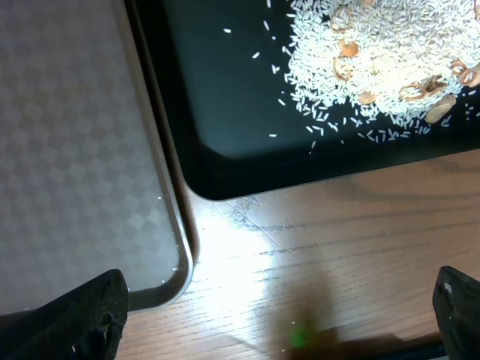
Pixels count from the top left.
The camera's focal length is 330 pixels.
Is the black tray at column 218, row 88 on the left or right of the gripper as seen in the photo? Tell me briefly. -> Left for the black tray at column 218, row 88.
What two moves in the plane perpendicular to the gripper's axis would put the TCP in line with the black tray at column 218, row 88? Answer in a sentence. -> Shift 0.045 metres left and 0.030 metres up.
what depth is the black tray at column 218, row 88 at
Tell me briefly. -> 0.255 metres or so.
